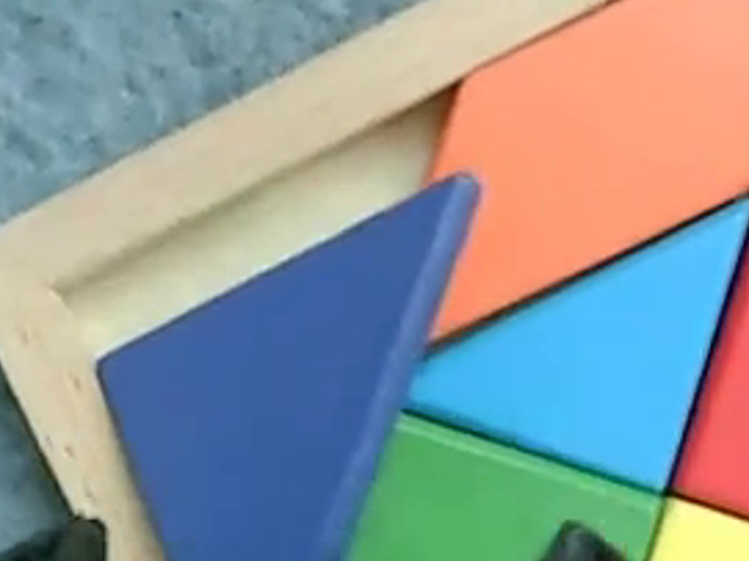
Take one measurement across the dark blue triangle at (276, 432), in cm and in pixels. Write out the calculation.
Physical span ≈ 3.3 cm
Edges: (100, 365), (373, 469)
Span in pixels = √((373 − 100)² + (469 − 365)²) = 292 px
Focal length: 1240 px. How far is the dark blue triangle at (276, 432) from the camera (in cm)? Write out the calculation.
Depth = focal length × physical span ÷ span in pixels = 1240 × 3.3 ÷ 292 = 14.0 cm
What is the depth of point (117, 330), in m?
0.148
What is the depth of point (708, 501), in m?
0.136
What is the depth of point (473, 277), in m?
0.139
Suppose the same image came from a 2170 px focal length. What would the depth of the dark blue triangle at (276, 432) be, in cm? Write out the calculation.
Depth = focal length × physical span ÷ span in pixels = 2170 × 3.3 ÷ 292 = 24.5 cm
